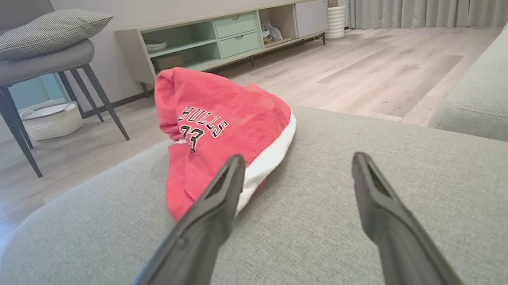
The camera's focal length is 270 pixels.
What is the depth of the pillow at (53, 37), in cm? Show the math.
True span: about 15.8 cm
Edges: (45, 14), (58, 51)
Span in the image = sqrt((58 - 45)^2 + (51 - 14)^2) = 39 px
Depth = focal length * true span / span in the image = 270 * 15.8 / 39 = 109.4 cm
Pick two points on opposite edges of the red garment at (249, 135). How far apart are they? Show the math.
True span: about 16.1 cm
Edges: (172, 144), (294, 130)
Span in the image = sqrt((294 - 172)^2 + (144 - 130)^2) = 123 px
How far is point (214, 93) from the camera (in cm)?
33.2
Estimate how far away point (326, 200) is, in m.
0.264
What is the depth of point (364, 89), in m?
1.612
